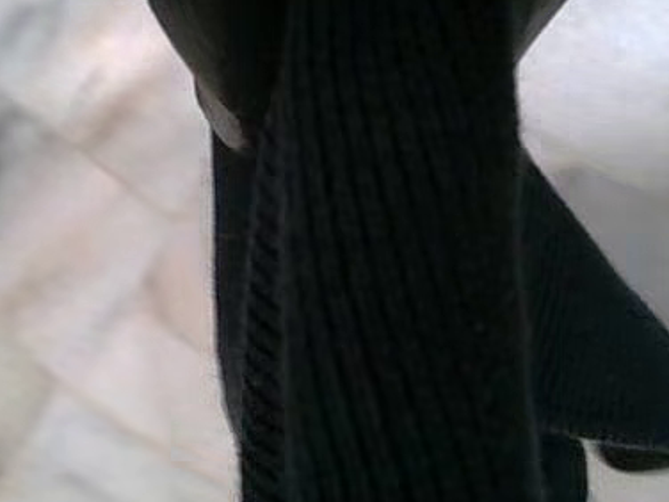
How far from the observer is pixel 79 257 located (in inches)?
35.24

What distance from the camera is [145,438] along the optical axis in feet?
2.918

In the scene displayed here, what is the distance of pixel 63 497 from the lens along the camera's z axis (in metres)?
0.917

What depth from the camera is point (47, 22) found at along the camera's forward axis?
2.912ft

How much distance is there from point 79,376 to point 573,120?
26.18 inches

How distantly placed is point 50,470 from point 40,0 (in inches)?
24.24

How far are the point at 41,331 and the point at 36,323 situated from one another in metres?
0.014

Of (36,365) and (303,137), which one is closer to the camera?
(303,137)

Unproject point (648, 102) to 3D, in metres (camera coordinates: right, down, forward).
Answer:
(0.307, -0.146, 0.712)

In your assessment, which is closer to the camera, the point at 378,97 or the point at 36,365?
the point at 378,97

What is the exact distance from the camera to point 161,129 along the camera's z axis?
33.96 inches

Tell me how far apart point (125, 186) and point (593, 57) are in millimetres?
556

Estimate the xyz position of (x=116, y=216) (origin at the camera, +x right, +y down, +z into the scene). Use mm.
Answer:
(-275, -44, 881)

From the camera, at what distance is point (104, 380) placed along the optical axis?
2.943ft

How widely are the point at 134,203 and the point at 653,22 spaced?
0.612m

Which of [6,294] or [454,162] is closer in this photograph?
[454,162]

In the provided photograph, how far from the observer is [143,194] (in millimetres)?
872

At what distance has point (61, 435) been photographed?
35.94 inches

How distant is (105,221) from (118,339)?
150 mm

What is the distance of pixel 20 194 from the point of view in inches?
35.80

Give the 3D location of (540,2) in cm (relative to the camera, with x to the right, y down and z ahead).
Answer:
(2.0, -2.5, 7.1)
